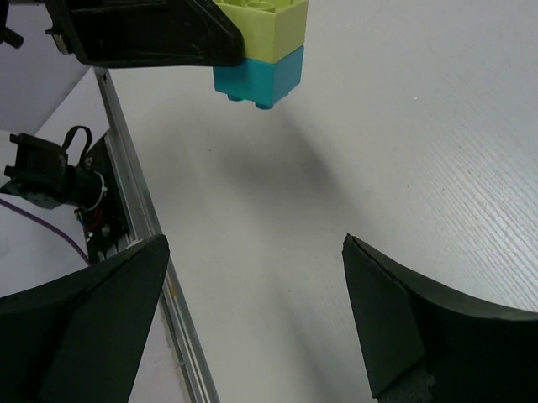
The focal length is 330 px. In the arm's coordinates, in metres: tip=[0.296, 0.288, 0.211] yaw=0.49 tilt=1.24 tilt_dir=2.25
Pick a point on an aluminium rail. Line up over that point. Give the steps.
Aluminium rail: at (134, 184)
Spot straight below the gripper: (364, 277)
Error right in the image ≈ -0.352 m
Error up in the image ≈ 0.160 m
Image right, in the arm's axes = (cos(yaw), sin(yaw)) = (cos(0.49), sin(0.49)) = (0.882, 0.471)
Image up, in the arm's axes = (-sin(yaw), cos(yaw)) = (-0.471, 0.882)
Move = error right * image right + error up * image up = -0.352 * (0.882, 0.471) + 0.160 * (-0.471, 0.882) = (-0.386, -0.025) m
Target = tip + move = (0.296, 0.288) + (-0.386, -0.025) = (-0.090, 0.263) m
Length of the move = sqrt((-0.386)^2 + (-0.025)^2) = 0.387 m
Lined up before moving (within 0.02 m)? 0.387 >= 0.02, so no
